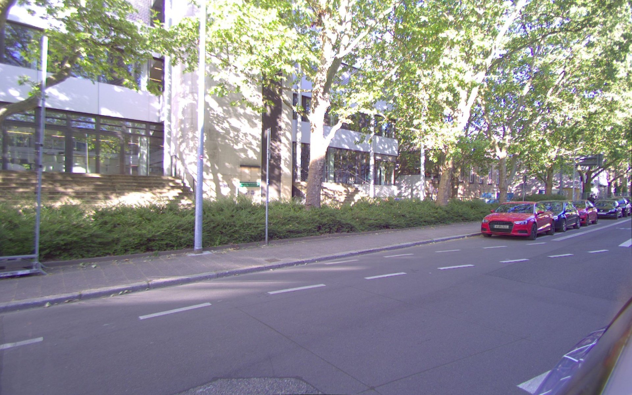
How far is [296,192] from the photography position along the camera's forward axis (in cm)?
2109

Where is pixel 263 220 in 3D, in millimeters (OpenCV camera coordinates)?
(-1423, 747, 9645)

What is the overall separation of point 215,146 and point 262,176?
3.11 m

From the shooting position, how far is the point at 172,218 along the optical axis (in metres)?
8.38

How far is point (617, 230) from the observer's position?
1473 centimetres

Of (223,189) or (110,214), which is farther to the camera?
(223,189)

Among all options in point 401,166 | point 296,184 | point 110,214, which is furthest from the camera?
point 401,166

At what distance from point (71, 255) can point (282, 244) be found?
15.9ft

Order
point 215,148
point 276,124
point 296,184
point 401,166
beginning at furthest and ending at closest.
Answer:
point 401,166, point 296,184, point 276,124, point 215,148

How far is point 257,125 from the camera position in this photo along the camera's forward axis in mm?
18345

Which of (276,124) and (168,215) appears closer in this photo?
(168,215)

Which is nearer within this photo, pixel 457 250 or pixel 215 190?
pixel 457 250

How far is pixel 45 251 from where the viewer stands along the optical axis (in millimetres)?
6326

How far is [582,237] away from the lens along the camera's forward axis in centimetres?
1242

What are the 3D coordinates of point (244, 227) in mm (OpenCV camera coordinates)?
(-1928, 914, 9289)

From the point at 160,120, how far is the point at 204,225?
13.1 meters

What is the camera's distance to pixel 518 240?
1173 cm

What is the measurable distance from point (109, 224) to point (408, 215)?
441 inches

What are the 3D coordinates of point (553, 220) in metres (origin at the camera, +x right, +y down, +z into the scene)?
(10.08, 1.06, 13.63)

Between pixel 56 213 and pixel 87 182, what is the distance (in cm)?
715

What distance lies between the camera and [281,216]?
34.1 ft

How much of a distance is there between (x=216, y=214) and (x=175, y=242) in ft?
5.03

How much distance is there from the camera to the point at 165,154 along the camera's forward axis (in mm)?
16195
